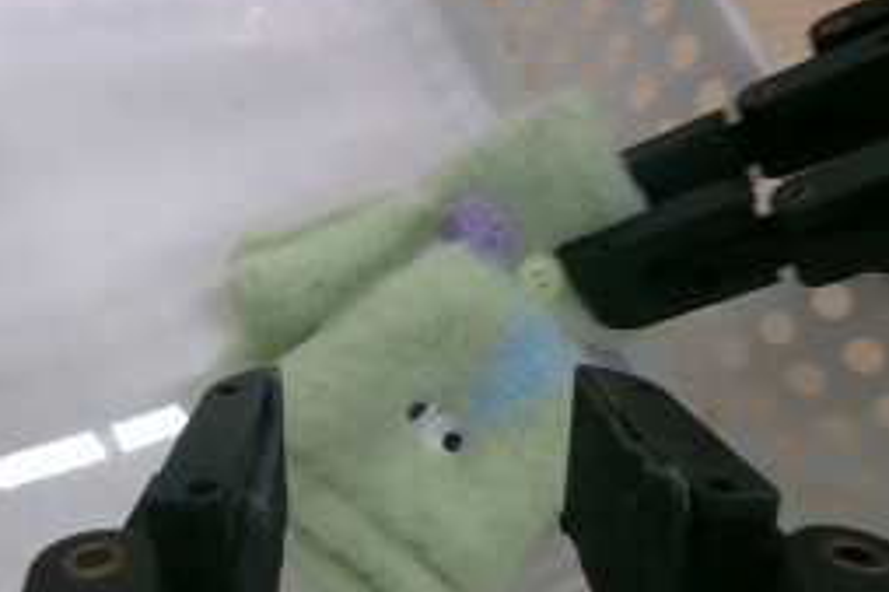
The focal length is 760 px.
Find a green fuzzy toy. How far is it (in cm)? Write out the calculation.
Pixel: (425, 327)
Edges: (379, 197), (537, 537)
Apparent size = √((537 - 379)² + (537 - 197)²) = 375 px
True size ≈ 8.3 cm
Distance = focal length × true size / apparent size = 760 × 8.3 / 375 = 16.8 cm
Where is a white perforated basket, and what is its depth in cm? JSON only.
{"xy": [1, 131], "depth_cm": 19.9}
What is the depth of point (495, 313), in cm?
16.0
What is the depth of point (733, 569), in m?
0.071
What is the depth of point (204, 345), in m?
0.199
